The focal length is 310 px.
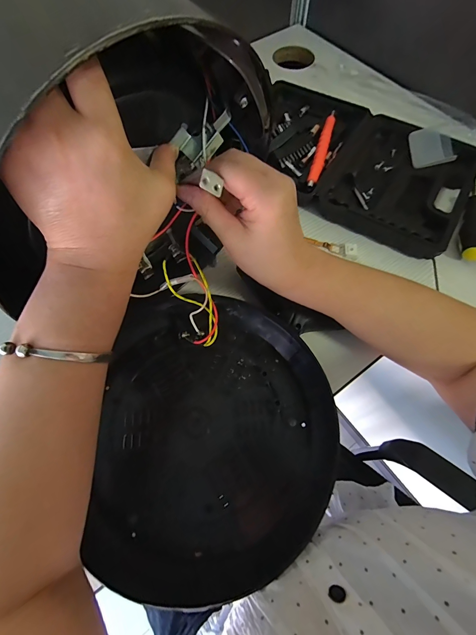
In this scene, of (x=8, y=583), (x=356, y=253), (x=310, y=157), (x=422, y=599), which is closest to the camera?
(x=8, y=583)

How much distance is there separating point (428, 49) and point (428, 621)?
694 millimetres

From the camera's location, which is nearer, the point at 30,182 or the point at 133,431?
the point at 30,182

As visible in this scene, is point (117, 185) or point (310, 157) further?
point (310, 157)

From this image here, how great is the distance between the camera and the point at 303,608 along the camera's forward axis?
202 mm

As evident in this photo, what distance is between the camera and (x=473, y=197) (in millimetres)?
407

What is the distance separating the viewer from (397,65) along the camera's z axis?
0.533m

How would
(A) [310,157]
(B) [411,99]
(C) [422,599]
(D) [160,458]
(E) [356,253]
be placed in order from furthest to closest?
(B) [411,99] > (A) [310,157] > (E) [356,253] > (D) [160,458] > (C) [422,599]

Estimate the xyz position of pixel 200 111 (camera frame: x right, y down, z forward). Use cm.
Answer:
(-3.0, -16.2, 24.2)

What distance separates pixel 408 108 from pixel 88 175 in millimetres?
571

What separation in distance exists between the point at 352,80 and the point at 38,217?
59.8 centimetres

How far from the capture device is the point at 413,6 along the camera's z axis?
0.467 metres

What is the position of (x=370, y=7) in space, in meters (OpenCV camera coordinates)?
(0.224, -0.523, 0.517)

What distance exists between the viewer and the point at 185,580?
0.238 metres

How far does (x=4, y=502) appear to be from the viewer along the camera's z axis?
160mm

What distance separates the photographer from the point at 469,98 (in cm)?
46.7

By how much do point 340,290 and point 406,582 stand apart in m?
0.200

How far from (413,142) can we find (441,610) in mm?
524

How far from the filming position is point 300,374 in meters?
0.316

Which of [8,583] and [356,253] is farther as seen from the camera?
[356,253]

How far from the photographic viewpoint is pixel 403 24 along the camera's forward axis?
0.491 metres

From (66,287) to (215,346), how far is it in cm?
18.1

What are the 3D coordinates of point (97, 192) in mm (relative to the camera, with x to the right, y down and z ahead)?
(-78, -69, 170)
